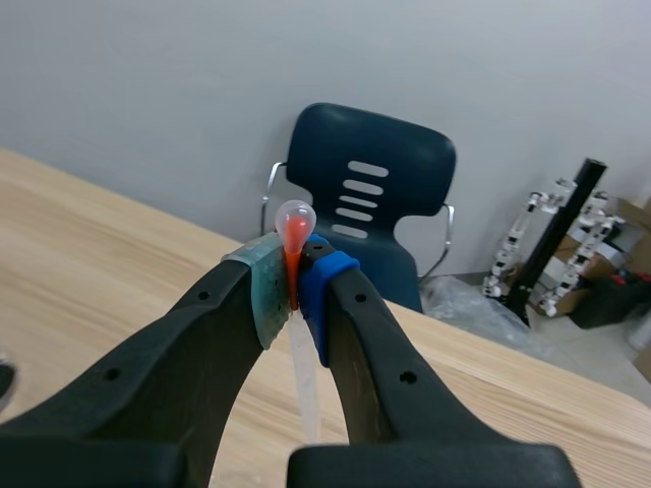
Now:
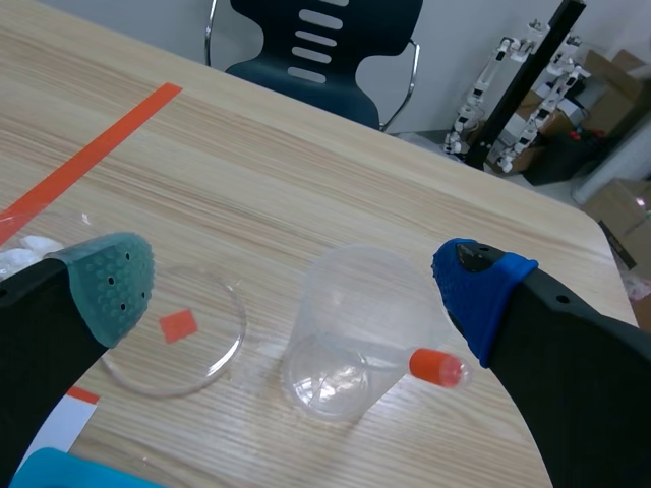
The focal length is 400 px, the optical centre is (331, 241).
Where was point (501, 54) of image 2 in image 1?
[532, 206]
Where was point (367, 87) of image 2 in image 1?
[405, 242]
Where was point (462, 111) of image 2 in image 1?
[498, 256]
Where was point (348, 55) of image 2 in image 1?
[387, 214]
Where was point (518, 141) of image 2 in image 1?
[559, 285]
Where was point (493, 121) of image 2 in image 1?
[532, 265]
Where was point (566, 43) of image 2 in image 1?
[593, 197]
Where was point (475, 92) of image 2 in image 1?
[510, 239]
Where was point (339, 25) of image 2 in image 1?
[379, 192]
